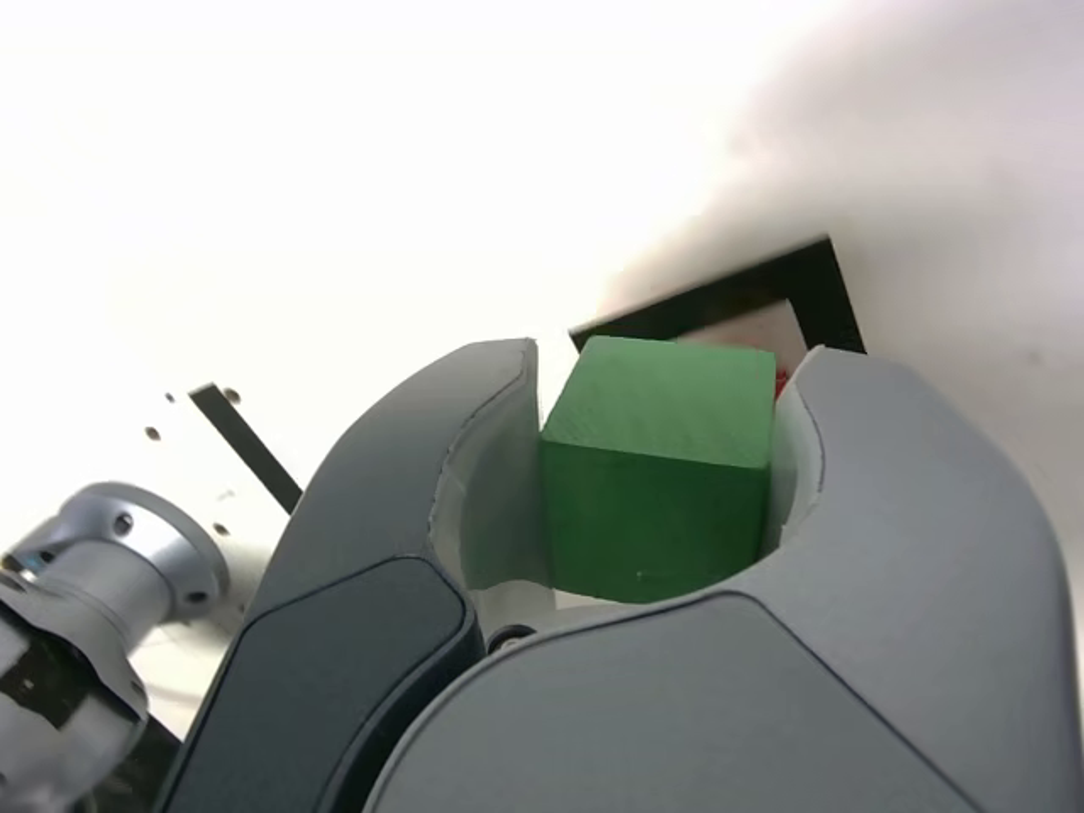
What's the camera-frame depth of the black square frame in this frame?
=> 225 mm.
